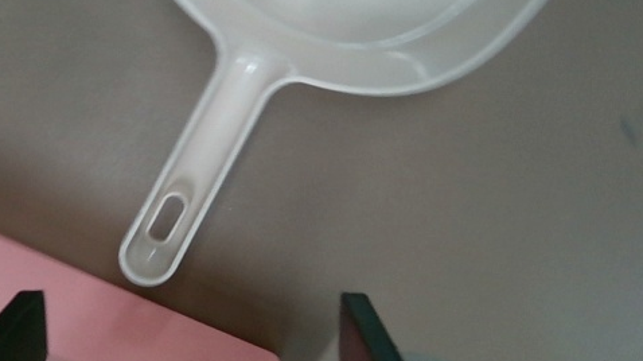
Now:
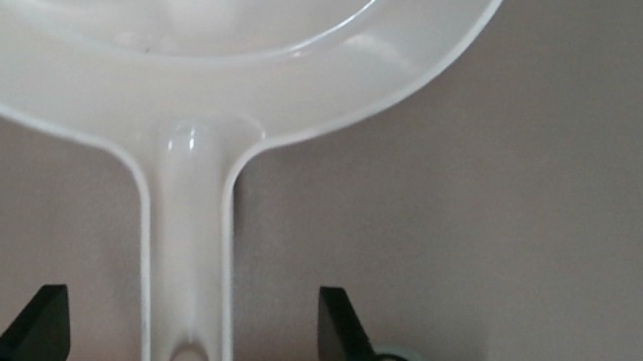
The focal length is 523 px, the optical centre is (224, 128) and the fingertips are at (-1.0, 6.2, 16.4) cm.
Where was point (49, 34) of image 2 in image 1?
out of view
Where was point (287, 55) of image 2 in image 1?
[326, 44]
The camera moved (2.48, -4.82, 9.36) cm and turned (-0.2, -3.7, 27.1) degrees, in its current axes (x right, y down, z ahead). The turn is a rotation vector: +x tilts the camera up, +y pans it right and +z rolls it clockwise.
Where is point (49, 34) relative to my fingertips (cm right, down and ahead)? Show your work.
In image 1: out of view, so can't triangulate
Depth by eye: about 20.5 cm
Right of the camera = (x - centre x) * depth / focal length = (49 - 224) * 20.5 / 523 = -6.9 cm
Down from the camera = (y - centre y) * depth / focal length = (34 - 128) * 20.5 / 523 = -3.7 cm
From the fingertips = (right, down, depth) - fingertips = (-6.9, -3.7, 20.5) - (-1.0, 6.2, 16.4) = (-5.9, -9.9, 4.1) cm
If I closed now, would that point be between the fingertips? no
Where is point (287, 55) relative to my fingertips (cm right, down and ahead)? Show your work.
In image 1: (326, 44)
Lens distortion: small
With the camera's turn undone = (326, 44) rotated by (0.2, 3.7, -27.1) degrees = (309, -4)
Shift in y = -4 - 55 = -59 px
Pixels from centre = -4 - 128 = -132 px
Depth = (focal length * move down - pixels from centre * move ahead) / shift = (523 * (-4.82) - (-132) * 9.36) / (-59) = (-2520.86 - (-1235.52)) / (-59) = -1285.34 / (-59) = 21.8 cm
Right of the camera = (x - centre x) * depth / focal length = (287 - 224) * 21.8 / 523 = 2.6 cm
Down from the camera = (y - centre y) * depth / focal length = (55 - 128) * 21.8 / 523 = -3.0 cm
From the fingertips = (right, down, depth) - fingertips = (2.6, -3.0, 21.8) - (-1.0, 6.2, 16.4) = (3.6, -9.2, 5.4) cm
If I closed now, would that point be between the fingertips? no
